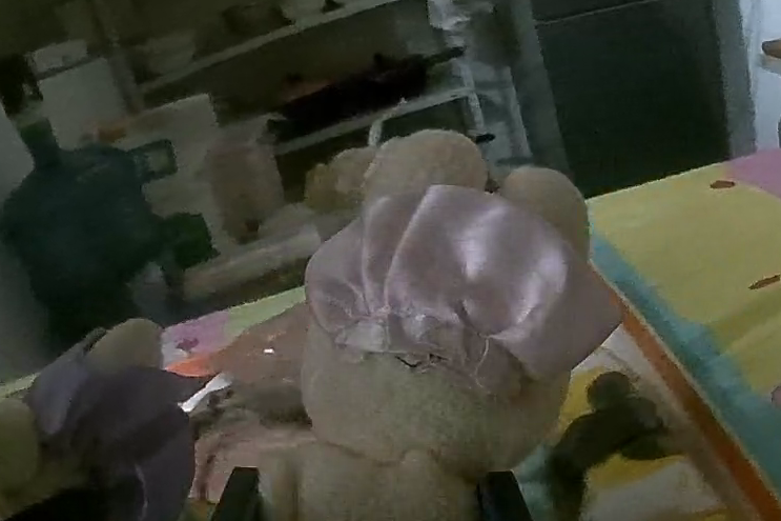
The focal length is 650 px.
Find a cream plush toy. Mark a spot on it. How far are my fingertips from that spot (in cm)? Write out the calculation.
Where the fingertips would meet: at (384, 495), depth ~ 12.9 cm
Cream plush toy: at (458, 303), depth ~ 11.7 cm
Forward = object depth - fingertip depth = 11.7 - 12.9 = -1.2 cm
Right of the fingertips ~ 1.3 cm
Down from the fingertips ~ -3.9 cm
Distance = sqrt(forward**2 + right**2 + down**2) = sqrt((-1.2)**2 + 1.3**2 + (-3.9)**2) = 4.3 cm
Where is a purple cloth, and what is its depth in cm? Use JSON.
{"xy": [120, 422], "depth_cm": 15.1}
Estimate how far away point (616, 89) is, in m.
1.744
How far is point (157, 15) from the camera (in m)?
1.866
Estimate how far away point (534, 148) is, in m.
2.044
